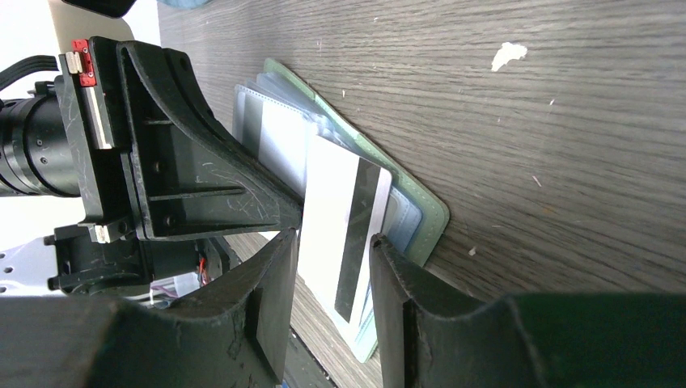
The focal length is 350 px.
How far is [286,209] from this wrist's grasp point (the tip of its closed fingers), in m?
0.048

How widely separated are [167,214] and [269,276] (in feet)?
0.391

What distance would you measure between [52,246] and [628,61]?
0.459m

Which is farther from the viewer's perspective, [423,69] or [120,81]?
[120,81]

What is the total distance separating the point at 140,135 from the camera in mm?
171

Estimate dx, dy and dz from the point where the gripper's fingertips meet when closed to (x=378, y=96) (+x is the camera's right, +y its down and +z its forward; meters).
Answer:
(0.020, -0.062, 0.000)

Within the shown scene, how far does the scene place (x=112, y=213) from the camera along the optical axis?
0.175 metres

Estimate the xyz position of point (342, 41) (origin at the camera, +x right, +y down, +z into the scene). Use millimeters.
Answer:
(2, -74, 164)

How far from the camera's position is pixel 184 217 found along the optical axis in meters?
0.193

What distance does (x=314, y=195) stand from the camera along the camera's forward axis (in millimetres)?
185

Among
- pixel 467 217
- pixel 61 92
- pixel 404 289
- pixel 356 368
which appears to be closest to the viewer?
pixel 404 289

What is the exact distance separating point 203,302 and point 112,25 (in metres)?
0.185

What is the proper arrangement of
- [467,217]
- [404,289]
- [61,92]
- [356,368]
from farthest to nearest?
[356,368] > [61,92] > [467,217] > [404,289]

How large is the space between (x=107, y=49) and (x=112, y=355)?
0.171 meters

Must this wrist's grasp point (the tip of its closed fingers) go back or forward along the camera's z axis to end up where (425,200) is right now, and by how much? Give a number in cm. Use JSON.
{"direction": "back", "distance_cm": 1.8}

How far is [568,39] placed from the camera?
0.288 feet

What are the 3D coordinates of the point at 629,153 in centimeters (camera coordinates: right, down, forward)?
(6.8, -1.0, 8.1)

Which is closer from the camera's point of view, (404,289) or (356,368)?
(404,289)

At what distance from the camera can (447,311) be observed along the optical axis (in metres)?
0.068

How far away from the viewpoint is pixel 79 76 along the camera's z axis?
157 millimetres

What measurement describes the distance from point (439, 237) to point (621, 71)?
0.238 feet

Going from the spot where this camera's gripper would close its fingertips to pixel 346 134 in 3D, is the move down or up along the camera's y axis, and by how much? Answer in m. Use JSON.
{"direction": "up", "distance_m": 0.048}

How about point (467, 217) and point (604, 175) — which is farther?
point (467, 217)

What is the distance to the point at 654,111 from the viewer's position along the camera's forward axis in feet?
0.249

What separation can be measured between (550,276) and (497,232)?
1.9 centimetres

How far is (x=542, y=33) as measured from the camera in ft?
0.304

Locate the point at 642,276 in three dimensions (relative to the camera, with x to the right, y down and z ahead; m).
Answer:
(0.072, 0.019, 0.081)
